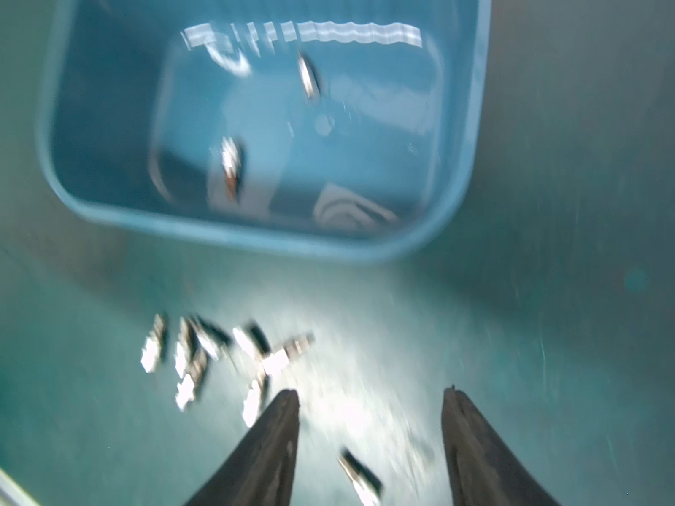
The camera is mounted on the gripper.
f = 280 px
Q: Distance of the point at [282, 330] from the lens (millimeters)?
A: 212
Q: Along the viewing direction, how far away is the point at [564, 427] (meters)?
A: 0.164
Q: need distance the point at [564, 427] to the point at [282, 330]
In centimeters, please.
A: 19.1
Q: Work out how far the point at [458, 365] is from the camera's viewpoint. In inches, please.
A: 7.1
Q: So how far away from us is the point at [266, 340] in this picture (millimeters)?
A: 215
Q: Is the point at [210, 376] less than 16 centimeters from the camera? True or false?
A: False.
